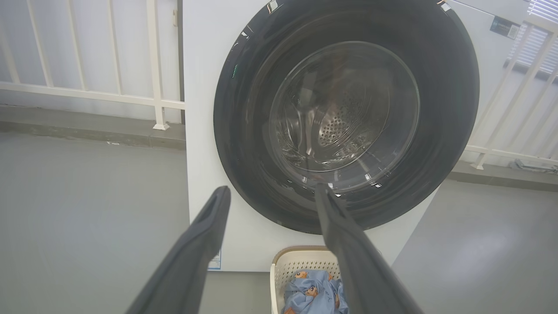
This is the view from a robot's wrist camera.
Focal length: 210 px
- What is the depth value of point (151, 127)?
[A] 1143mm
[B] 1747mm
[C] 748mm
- A
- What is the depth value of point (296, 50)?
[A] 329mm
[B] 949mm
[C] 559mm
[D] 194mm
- A
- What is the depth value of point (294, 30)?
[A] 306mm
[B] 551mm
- A
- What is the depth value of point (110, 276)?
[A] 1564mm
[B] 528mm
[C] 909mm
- B
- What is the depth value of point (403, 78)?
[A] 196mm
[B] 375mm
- B
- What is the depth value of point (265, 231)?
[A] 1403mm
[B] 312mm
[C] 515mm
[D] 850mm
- C
